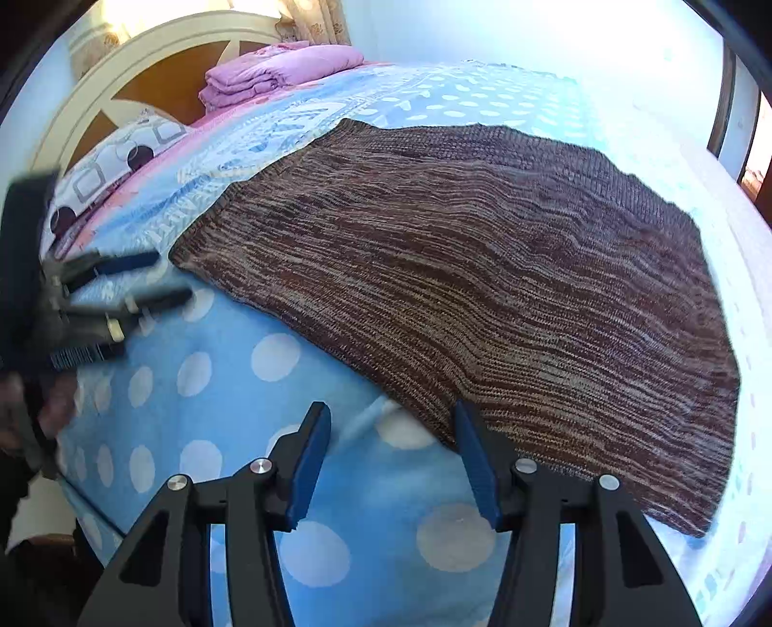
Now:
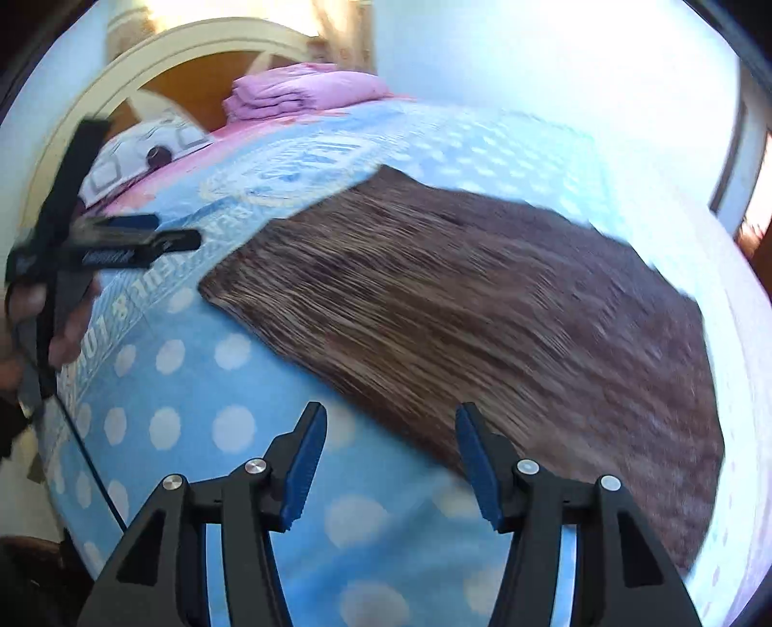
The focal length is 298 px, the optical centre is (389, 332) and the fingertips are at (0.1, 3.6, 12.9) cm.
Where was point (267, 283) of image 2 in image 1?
[228, 239]
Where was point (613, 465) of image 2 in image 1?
[599, 391]
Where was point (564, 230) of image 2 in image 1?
[523, 144]
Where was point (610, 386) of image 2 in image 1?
[587, 299]
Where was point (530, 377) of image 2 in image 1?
[481, 291]
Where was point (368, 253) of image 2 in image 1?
[319, 195]
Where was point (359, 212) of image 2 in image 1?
[317, 163]
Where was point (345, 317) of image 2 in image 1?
[293, 255]
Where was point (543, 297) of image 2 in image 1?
[497, 208]
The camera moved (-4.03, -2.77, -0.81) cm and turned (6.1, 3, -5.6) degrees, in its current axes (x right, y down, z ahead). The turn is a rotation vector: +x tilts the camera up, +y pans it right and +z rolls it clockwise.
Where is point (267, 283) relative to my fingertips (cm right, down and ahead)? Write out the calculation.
Same point in image 1: (228, 239)
Lens distortion: too large to triangulate
Depth ≈ 22.1 cm
Right of the camera ≈ -9.7 cm
Down from the camera ≈ -3.9 cm
Offset = (right, down, depth) − fingertips = (-9.7, -3.9, 22.1) − (0.1, 3.6, 12.9) = (-9.8, -7.5, 9.2) cm
Is that point where the fingertips would close? no
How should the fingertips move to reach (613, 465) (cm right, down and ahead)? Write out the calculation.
Same point in image 1: (599, 391)
Lens distortion: too large to triangulate
Depth ≈ 11.6 cm
Right of the camera ≈ 12.4 cm
Down from the camera ≈ 7.4 cm
Offset = (right, down, depth) − fingertips = (12.4, 7.4, 11.6) − (0.1, 3.6, 12.9) = (12.3, 3.8, -1.3) cm
Is that point where the fingertips would close? no
